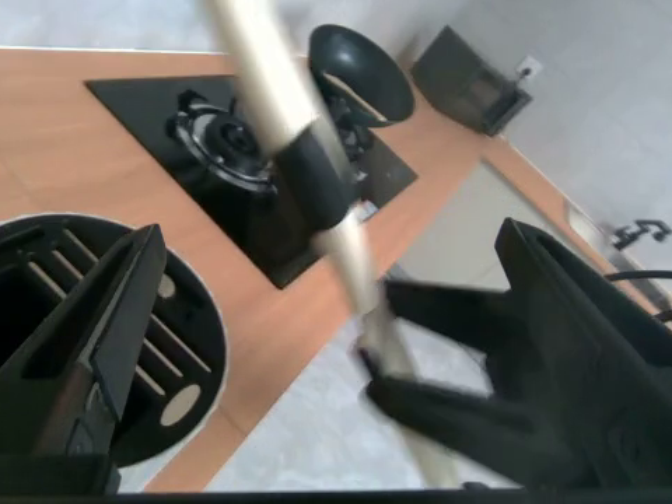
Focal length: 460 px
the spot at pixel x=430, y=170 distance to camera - 1.21 m
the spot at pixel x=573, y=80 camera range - 1.73 m
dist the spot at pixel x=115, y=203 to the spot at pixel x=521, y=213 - 1.44 m
